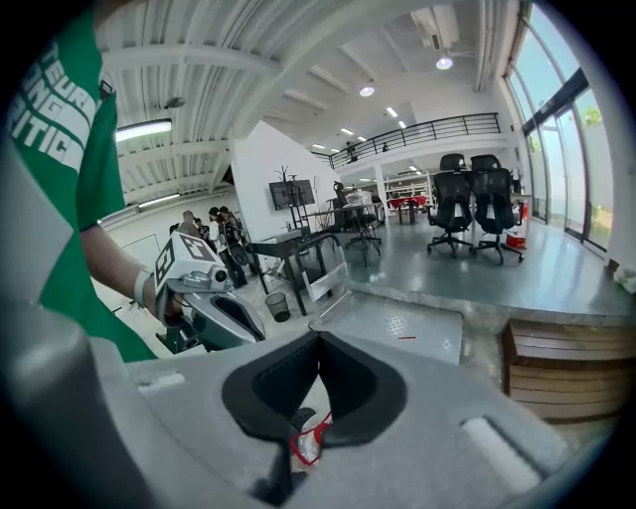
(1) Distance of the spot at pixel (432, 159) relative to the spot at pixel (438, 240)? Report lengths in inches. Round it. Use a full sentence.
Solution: In the real scene, the spot at pixel (438, 240) and the spot at pixel (432, 159) are separated by 205in, point to point.
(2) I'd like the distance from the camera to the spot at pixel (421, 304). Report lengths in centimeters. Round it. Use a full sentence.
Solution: The z-distance from the camera to the spot at pixel (421, 304) is 109cm.
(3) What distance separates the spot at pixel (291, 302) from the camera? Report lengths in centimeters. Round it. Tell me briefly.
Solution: The depth of the spot at pixel (291, 302) is 190cm.
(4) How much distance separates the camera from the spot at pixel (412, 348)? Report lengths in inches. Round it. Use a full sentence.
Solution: The spot at pixel (412, 348) has a depth from the camera of 31in.
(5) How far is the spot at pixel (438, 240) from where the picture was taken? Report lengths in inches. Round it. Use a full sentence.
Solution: The z-distance from the camera to the spot at pixel (438, 240) is 71in.
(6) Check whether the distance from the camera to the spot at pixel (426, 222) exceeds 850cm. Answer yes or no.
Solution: No
